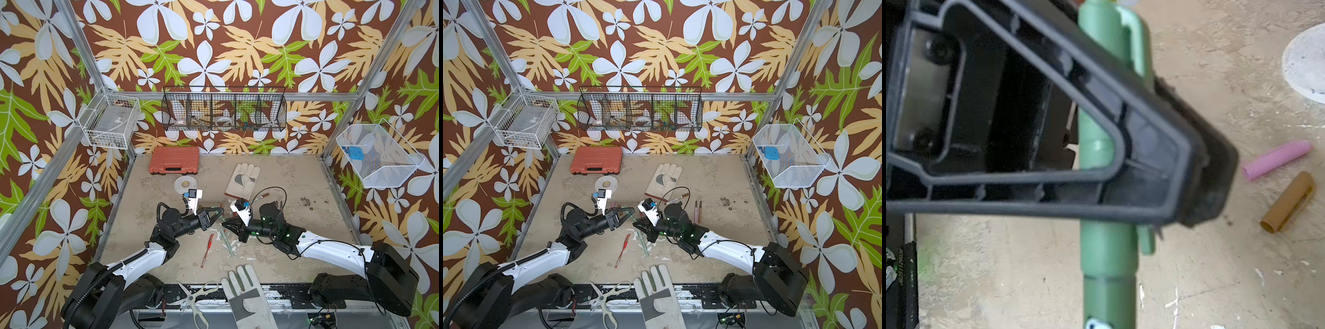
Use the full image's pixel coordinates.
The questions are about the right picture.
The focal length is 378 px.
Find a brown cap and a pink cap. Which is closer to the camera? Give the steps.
Brown cap: at (1287, 201), depth ≈ 29.0 cm
Pink cap: at (1276, 160), depth ≈ 32.0 cm
Comparison: 29.0 < 32.0
Answer: brown cap
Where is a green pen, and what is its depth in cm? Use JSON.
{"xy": [1106, 298], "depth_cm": 7.6}
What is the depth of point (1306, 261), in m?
0.269
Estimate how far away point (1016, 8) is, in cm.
7.9
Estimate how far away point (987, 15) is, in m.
0.082
